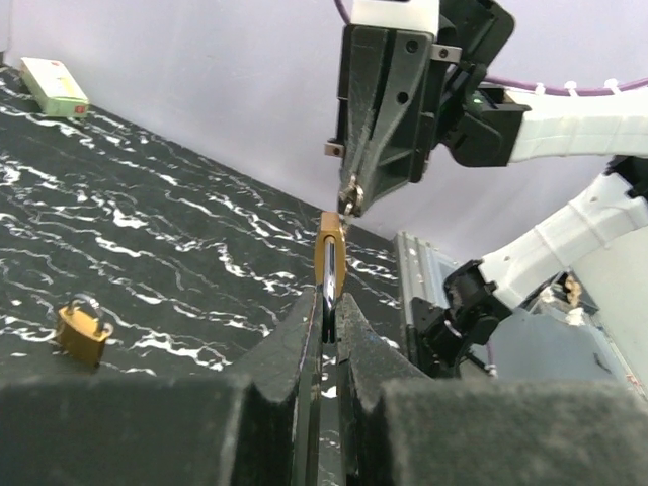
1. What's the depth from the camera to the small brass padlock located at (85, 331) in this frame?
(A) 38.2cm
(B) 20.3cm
A
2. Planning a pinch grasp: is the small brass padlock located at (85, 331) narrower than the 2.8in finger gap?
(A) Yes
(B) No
A
